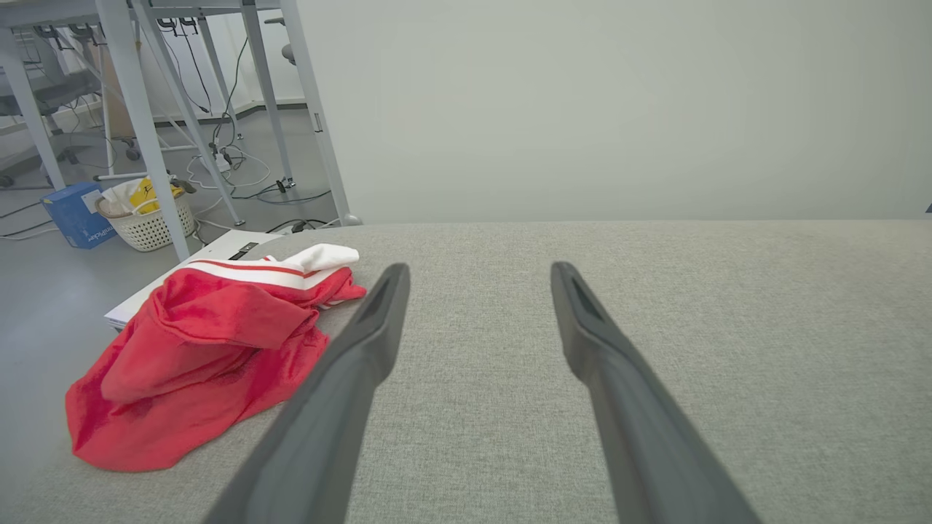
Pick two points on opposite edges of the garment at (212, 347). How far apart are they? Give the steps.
Actual size ≈ 11.3 cm
Edge pixels: (169, 273), (252, 416)
Apparent size = √((252 − 169)² + (416 − 273)²) = 165 px
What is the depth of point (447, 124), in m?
0.630
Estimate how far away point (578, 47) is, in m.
0.537
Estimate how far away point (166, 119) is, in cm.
248.1
